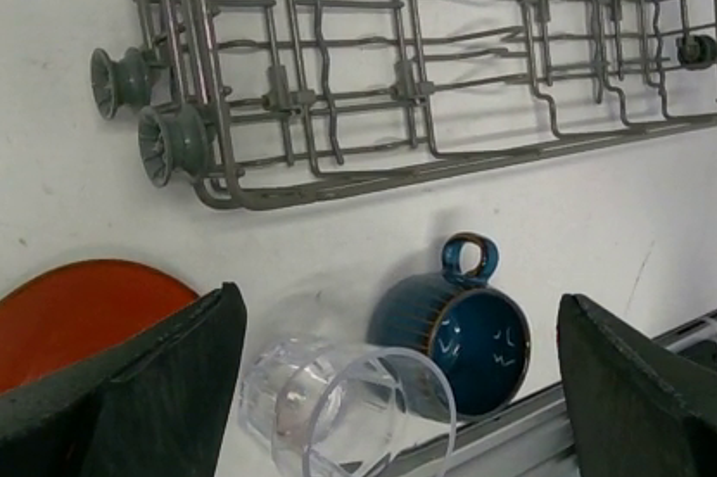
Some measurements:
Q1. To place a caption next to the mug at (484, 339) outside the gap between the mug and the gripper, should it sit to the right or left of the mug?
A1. right

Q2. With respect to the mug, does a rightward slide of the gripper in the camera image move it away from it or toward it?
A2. toward it

